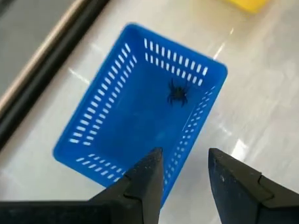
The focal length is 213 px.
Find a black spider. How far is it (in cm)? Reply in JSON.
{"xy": [178, 93], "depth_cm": 25.5}
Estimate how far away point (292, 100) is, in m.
0.256
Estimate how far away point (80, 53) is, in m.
0.274
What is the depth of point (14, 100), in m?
0.250
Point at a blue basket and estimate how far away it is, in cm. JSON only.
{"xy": [142, 118], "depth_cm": 25.5}
